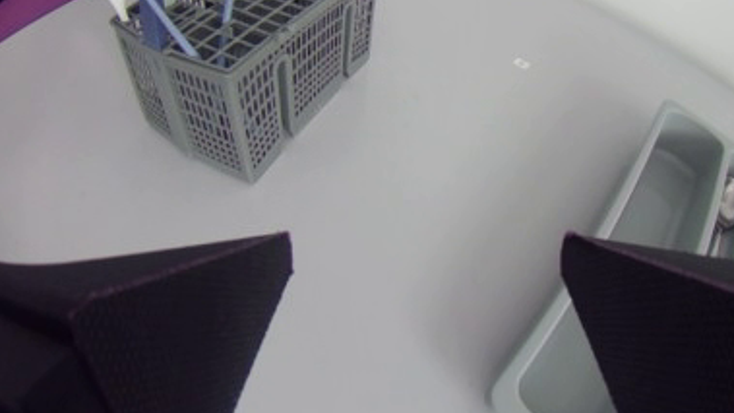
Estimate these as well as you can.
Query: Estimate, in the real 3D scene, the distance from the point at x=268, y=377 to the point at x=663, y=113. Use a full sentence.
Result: A straight line from the point at x=268, y=377 to the point at x=663, y=113 would be 41.8 cm long.
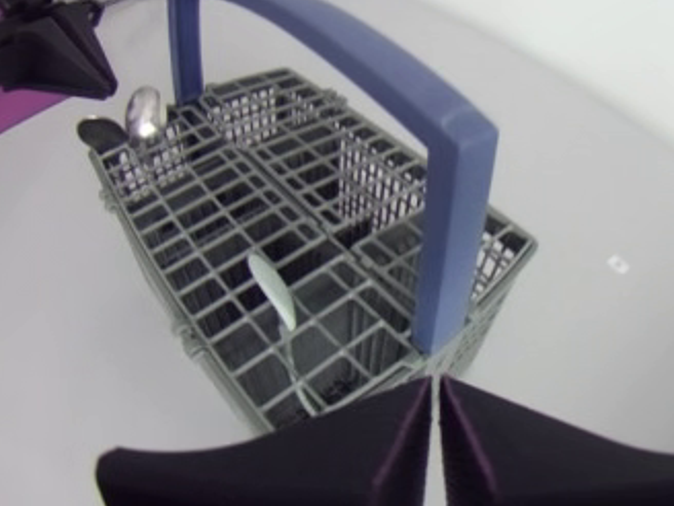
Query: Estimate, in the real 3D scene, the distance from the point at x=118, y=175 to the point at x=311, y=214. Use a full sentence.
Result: A straight line from the point at x=118, y=175 to the point at x=311, y=214 would be 10.9 cm long.
